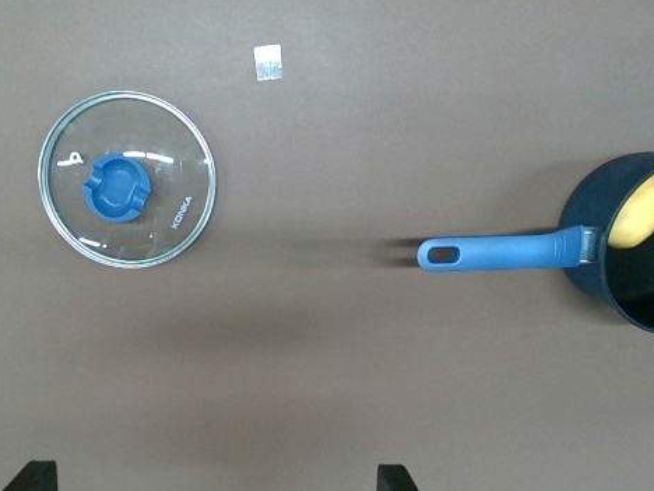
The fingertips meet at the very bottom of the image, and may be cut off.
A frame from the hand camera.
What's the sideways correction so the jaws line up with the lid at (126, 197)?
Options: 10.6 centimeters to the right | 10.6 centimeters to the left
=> 10.6 centimeters to the left
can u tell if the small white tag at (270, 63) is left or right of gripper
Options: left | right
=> right
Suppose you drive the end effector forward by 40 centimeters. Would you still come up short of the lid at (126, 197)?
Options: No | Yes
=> No
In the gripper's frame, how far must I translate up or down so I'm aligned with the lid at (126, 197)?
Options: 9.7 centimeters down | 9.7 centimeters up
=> 9.7 centimeters up
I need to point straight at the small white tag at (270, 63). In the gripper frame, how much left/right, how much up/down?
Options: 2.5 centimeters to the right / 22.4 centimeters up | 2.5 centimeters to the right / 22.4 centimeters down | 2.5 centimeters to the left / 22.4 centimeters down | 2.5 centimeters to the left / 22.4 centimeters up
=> 2.5 centimeters to the right / 22.4 centimeters up
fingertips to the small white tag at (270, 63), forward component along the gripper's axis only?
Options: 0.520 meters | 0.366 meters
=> 0.366 meters
